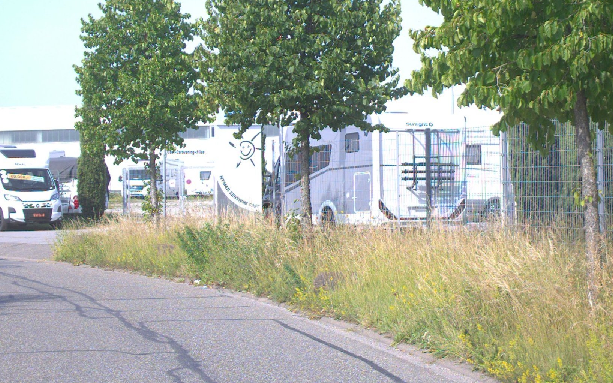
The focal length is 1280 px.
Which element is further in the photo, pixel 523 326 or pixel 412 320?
pixel 412 320

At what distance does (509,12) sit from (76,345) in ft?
15.2

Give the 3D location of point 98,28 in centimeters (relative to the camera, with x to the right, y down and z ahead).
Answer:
(-397, -309, 2447)

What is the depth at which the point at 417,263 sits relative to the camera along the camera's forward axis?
12790 millimetres

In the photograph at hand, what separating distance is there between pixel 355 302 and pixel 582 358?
16.5 feet

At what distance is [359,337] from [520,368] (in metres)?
3.13

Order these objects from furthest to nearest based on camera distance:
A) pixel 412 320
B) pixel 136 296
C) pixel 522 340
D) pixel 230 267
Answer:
1. pixel 230 267
2. pixel 136 296
3. pixel 412 320
4. pixel 522 340

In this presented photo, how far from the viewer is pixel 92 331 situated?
12.1 metres

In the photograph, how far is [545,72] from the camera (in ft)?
33.9

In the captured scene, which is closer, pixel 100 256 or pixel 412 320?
pixel 412 320

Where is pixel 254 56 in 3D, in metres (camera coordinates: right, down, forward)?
(-0.68, -1.75, 16.79)

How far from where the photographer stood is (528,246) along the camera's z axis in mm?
11409

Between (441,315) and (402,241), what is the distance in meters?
2.78

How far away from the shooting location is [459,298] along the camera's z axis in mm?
10987

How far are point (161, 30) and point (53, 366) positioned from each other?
48.2ft

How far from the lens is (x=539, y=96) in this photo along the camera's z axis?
10789 mm

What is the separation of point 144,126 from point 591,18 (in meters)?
15.7

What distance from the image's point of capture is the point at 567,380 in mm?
8111

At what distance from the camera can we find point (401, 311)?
40.3 feet

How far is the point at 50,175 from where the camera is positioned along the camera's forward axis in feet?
140

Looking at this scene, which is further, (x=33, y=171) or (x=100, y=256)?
(x=33, y=171)

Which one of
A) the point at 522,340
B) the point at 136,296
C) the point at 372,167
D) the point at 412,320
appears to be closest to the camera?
the point at 522,340

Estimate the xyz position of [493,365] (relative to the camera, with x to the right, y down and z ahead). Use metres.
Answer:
(1.35, 1.24, 9.23)
